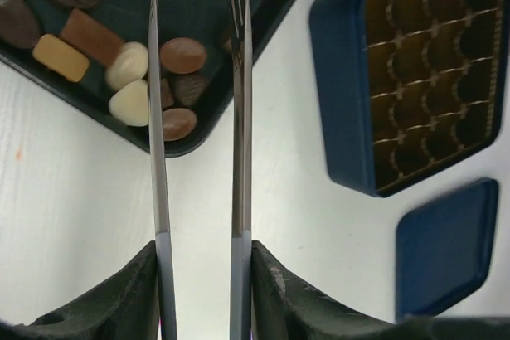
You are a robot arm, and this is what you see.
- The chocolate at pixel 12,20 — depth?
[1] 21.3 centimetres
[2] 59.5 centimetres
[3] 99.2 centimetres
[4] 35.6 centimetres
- 1
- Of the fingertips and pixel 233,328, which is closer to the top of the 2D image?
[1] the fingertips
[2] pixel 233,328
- 1
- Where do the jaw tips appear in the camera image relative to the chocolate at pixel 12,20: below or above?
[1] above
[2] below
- 2
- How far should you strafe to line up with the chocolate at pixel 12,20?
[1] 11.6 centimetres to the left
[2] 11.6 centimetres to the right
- 1
